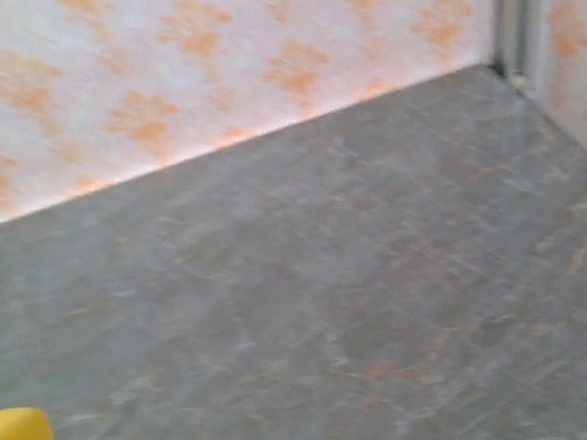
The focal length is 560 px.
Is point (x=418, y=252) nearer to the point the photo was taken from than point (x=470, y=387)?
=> No.
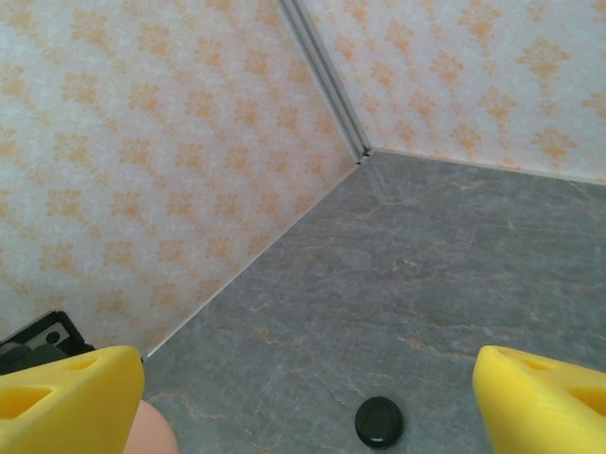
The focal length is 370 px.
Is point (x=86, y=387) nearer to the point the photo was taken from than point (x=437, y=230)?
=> Yes.
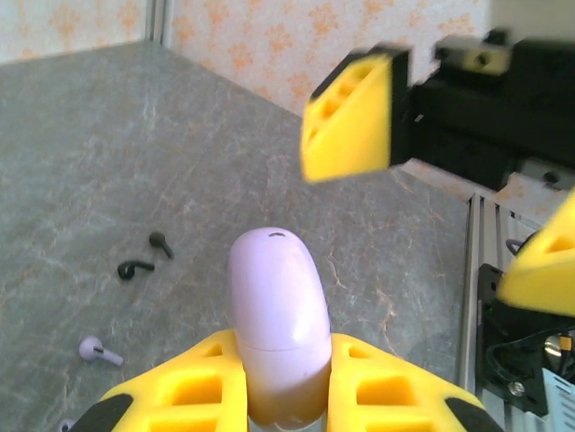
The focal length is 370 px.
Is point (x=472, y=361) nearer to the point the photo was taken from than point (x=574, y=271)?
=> No.
